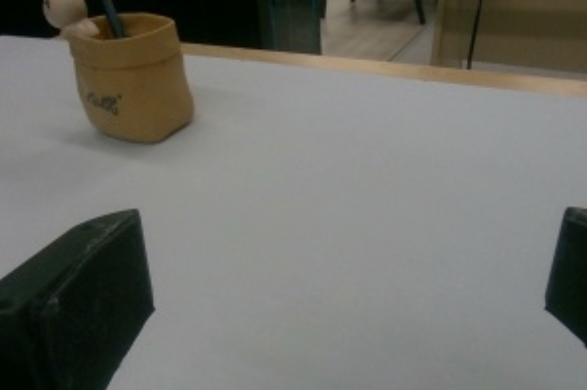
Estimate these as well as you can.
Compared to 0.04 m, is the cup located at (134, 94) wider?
Yes.
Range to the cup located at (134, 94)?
Estimated at 12.1 in.
